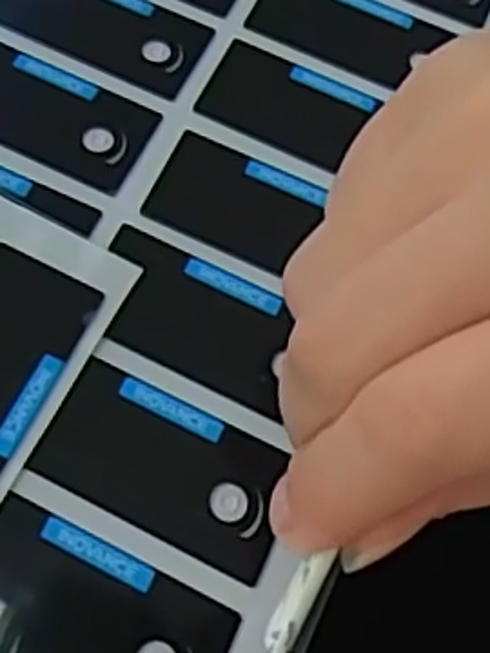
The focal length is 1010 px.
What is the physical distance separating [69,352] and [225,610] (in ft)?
0.199

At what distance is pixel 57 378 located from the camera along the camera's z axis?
8.60 inches

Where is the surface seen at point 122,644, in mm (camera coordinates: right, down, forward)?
(-23, 59, 201)

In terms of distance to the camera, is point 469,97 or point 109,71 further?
point 109,71

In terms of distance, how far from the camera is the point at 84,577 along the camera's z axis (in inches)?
8.05

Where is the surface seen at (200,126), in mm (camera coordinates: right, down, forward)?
(-11, -50, 252)

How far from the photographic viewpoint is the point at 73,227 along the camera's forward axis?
0.234m

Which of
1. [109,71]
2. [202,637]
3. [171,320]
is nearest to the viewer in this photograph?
[202,637]

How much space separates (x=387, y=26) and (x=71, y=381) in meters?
0.136

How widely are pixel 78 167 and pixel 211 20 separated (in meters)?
0.061

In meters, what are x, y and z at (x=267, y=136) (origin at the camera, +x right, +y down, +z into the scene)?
(0.006, -0.048, 0.254)

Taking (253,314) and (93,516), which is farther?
(253,314)

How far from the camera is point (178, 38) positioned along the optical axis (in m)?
0.264

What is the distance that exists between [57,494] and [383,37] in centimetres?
15.1

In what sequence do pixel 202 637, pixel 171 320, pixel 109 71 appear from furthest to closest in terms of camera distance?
pixel 109 71, pixel 171 320, pixel 202 637

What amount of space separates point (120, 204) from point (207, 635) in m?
0.096

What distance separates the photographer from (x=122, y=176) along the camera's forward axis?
0.242 m

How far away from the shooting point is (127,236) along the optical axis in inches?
9.28

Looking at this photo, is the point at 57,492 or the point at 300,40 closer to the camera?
the point at 57,492

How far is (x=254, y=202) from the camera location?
0.810 feet

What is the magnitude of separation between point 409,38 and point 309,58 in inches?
1.20

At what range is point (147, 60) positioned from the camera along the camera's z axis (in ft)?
0.849

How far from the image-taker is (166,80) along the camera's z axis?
0.841 feet
